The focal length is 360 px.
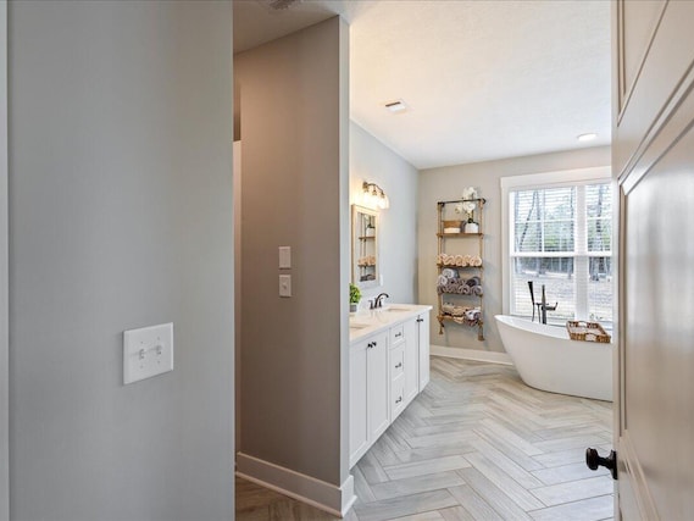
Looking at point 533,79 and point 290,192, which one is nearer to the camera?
point 290,192

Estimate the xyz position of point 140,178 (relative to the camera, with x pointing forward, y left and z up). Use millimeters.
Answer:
(833, 491, 194)

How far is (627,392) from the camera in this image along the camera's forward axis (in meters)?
0.71

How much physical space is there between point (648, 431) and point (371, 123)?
3.41 meters

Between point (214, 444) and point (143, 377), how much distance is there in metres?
0.32

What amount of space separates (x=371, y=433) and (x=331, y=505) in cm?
60

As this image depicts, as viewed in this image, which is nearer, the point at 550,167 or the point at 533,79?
the point at 533,79

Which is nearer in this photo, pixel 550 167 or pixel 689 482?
pixel 689 482

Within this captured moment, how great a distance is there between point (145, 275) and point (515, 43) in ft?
8.04

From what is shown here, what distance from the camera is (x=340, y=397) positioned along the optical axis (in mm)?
1918

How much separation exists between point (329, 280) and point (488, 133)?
9.16 feet

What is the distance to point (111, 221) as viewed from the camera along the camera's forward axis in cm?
77

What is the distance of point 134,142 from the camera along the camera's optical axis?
0.82 m

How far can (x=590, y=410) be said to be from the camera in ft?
10.8

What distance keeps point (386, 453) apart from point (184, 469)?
191cm

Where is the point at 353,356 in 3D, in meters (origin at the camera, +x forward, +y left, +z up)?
(2.19, -0.03, -0.59)

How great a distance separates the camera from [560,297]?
4473 mm

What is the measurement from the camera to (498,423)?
2999 millimetres

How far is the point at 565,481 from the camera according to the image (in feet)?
7.35

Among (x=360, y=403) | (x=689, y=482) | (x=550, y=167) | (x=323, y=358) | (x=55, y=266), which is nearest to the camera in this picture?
(x=689, y=482)

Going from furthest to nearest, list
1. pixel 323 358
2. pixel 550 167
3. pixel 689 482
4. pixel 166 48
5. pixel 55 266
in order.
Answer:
pixel 550 167 → pixel 323 358 → pixel 166 48 → pixel 55 266 → pixel 689 482

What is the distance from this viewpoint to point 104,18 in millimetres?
758

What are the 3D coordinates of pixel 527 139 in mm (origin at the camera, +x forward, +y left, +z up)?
(3967, -1969, 1321)
